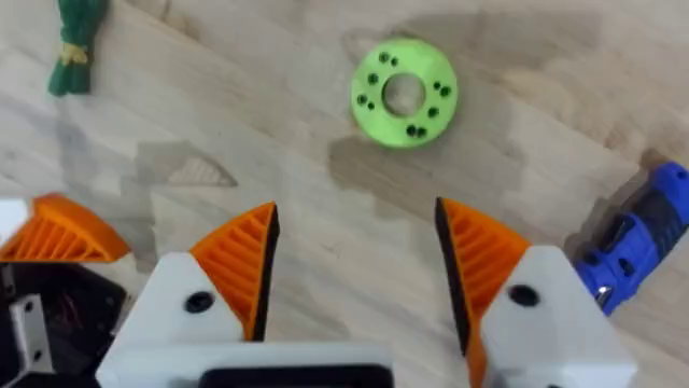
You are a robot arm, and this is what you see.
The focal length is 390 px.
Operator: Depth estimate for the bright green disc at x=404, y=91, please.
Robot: 34.3 cm from the camera.
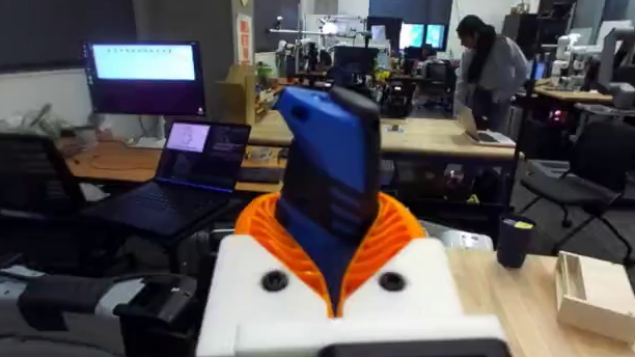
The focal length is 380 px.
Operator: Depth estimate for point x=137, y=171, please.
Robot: 159.4 cm from the camera.
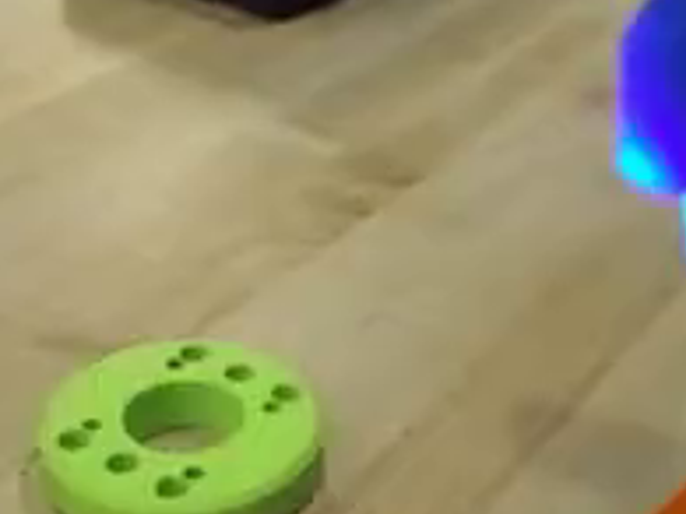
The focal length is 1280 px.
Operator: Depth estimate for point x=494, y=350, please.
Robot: 48.7 cm from the camera.
